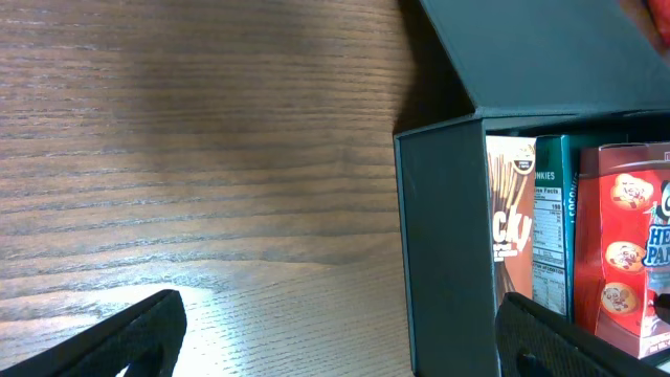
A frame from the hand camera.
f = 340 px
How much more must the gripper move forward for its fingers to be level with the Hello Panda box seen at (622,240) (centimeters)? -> Something like 11.2 centimeters.
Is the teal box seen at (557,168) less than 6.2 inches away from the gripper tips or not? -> no
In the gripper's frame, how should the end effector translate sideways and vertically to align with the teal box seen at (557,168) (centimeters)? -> Go 16.1 centimeters to the right and 2.3 centimeters down.
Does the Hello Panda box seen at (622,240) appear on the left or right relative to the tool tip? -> Right, judging by the image.
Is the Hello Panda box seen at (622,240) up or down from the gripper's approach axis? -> The gripper should go down.
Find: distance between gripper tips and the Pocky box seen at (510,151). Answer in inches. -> It measures 7.9 inches.
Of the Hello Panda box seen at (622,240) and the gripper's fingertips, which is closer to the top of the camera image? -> The Hello Panda box seen at (622,240) is closer to the top edge than the gripper's fingertips.
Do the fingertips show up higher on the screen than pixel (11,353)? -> Yes.
